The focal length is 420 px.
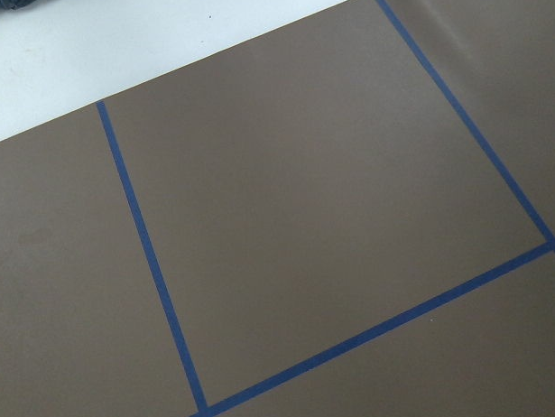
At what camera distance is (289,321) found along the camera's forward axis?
0.44 metres

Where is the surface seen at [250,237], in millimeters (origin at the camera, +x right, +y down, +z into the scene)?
(-30, 33, 471)

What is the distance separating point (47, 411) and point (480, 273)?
46.7cm

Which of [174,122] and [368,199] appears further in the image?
[174,122]

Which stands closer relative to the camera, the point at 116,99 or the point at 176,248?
the point at 176,248

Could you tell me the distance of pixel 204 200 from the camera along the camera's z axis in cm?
49.0

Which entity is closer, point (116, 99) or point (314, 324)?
point (314, 324)

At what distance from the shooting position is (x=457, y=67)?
53.1cm

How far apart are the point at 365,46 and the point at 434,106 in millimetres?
122

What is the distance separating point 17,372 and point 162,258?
187 mm

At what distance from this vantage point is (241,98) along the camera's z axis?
0.54 meters

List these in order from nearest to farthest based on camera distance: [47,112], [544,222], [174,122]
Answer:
[544,222] → [174,122] → [47,112]

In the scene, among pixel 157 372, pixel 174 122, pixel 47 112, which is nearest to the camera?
pixel 157 372

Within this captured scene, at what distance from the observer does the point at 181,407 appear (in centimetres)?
41.5

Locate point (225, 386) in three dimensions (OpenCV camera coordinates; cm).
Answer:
(-5.2, 17.8, 41.9)

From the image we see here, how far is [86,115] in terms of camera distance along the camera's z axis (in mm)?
541

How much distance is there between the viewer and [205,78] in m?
0.55

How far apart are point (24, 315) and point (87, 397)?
0.382 ft

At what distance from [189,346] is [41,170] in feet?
0.95

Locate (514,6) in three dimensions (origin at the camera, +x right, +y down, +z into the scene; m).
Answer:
(0.317, -0.270, 0.557)

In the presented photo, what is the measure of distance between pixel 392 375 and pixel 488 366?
3.74 inches

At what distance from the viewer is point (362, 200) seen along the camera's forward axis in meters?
0.48

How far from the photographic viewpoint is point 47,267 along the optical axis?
47.4 cm
